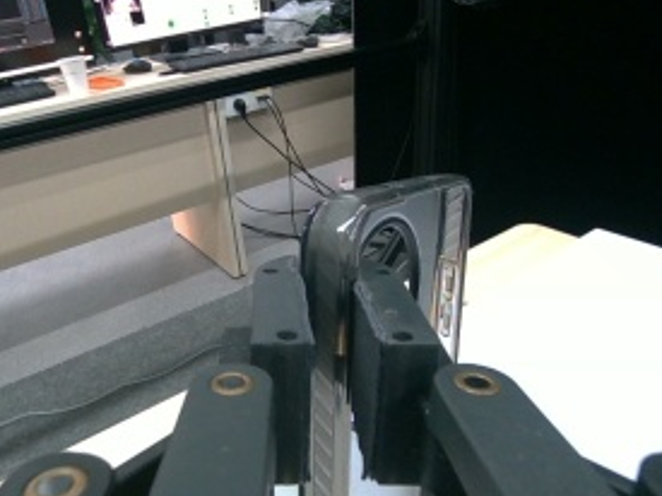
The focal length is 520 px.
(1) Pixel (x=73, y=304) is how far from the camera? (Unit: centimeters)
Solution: Roughly 185.5cm
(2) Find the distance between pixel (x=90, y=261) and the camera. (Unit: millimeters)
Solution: Roughly 2143mm
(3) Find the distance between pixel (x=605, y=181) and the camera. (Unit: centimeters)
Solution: Roughly 125.2cm
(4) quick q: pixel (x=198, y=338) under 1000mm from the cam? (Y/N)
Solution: N
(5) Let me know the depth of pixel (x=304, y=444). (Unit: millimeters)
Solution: Roughly 82mm
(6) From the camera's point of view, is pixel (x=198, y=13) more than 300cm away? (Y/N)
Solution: N
